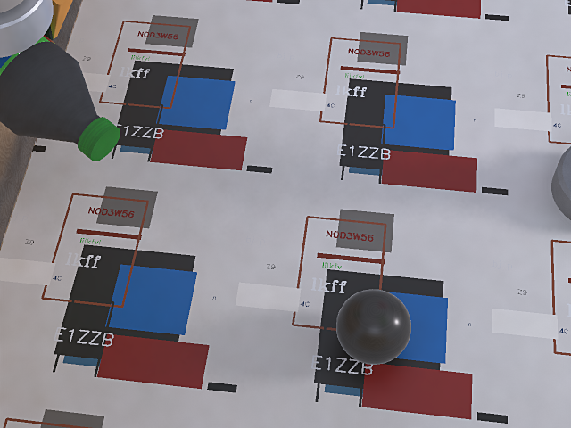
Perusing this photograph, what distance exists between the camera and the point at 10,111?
66.8cm

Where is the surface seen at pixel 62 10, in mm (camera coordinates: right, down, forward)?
(-158, -145, 676)

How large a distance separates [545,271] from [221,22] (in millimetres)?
460

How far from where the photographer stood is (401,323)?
2.696ft

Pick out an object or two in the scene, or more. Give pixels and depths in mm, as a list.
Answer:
- bottle (53, 100): 667 mm

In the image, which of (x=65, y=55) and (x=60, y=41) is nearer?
(x=65, y=55)

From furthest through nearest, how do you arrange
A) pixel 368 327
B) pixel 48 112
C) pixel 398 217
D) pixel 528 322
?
pixel 398 217 > pixel 528 322 > pixel 368 327 > pixel 48 112

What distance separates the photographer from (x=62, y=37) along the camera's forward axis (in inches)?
44.84

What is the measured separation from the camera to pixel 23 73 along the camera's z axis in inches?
26.06

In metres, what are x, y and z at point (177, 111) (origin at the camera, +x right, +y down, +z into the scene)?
(-0.117, -0.111, 1.024)

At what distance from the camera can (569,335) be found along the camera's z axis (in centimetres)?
87.5

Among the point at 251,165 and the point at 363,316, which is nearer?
the point at 363,316

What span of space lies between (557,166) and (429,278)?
176 mm

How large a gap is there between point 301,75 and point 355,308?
12.83 inches

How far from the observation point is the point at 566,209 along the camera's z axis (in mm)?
931

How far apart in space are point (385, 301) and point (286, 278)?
0.403 feet

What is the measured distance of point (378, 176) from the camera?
38.31 inches

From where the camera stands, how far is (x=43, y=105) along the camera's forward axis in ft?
2.185
